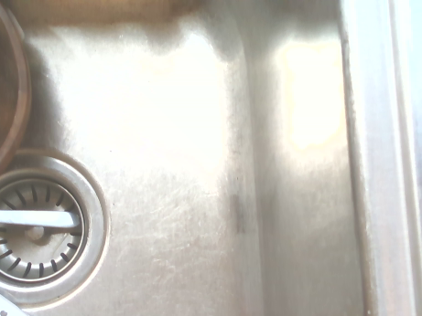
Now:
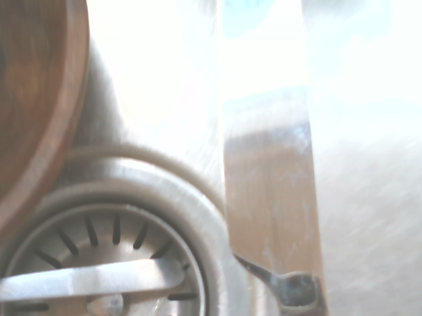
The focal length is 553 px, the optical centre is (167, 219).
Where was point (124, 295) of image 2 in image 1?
[44, 227]
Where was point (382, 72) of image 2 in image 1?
[186, 129]
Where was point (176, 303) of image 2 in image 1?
[73, 237]
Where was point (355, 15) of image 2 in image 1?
[178, 97]
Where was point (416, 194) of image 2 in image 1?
[193, 193]
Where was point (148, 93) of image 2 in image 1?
[66, 124]
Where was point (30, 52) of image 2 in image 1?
[6, 99]
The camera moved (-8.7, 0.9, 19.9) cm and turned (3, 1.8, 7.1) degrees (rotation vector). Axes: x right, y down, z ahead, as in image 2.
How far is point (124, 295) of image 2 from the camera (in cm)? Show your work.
In image 1: (44, 227)
Lens distortion: small
Corrected for the turn = (44, 227) rotated by (-3, -1.8, -7.1) degrees = (29, 273)
Shift in x = 29 - 124 = -95 px
Pixels from centre = 29 - 167 = -138 px
Depth = (focal length * move right - pixels from centre * move ahead) / shift = (553 * (-8.7) - (-138) * 19.9) / (-95) = (-4811.1 - (-2746.2)) / (-95) = -2064.9 / (-95) = 21.7 cm
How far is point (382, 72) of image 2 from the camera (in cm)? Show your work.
In image 1: (186, 129)
Lens distortion: small
Corrected for the turn = (186, 129) rotated by (-3, -1.8, -7.1) degrees = (159, 158)
Shift in x = 159 - 382 = -223 px
Pixels from centre = 159 - 167 = -8 px
Depth = (focal length * move right - pixels from centre * move ahead) / shift = (553 * (-8.7) - (-8) * 19.9) / (-223) = (-4811.1 - (-159.2)) / (-223) = -4651.9 / (-223) = 20.9 cm
